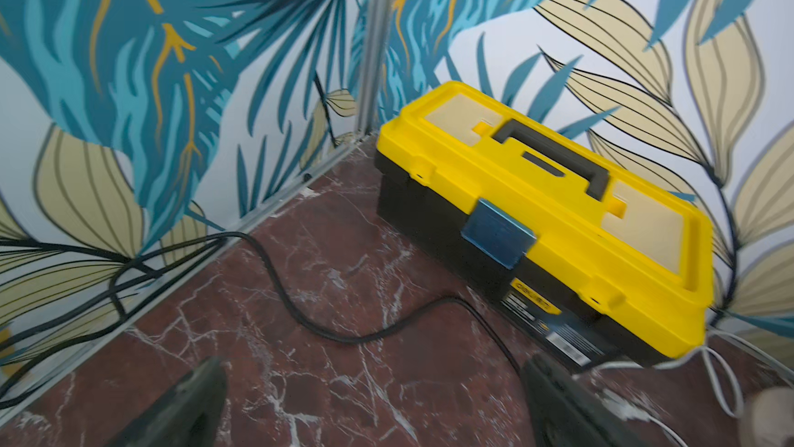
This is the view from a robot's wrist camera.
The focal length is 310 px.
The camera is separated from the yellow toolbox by 11.6 in.
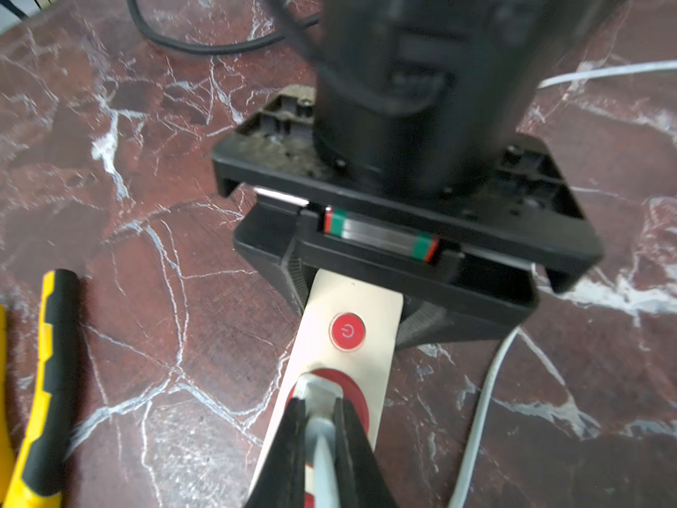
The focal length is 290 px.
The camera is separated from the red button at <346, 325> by 5.3 in.
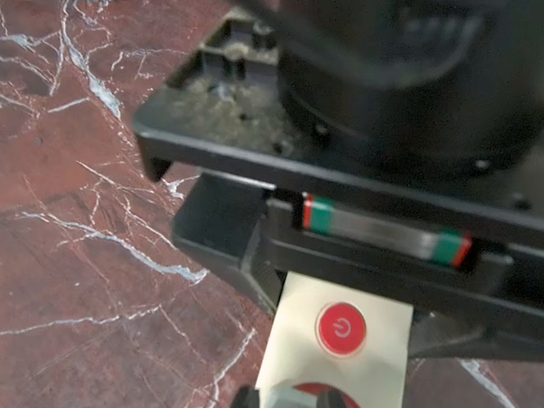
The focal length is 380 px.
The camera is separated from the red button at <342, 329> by 5.1 in.
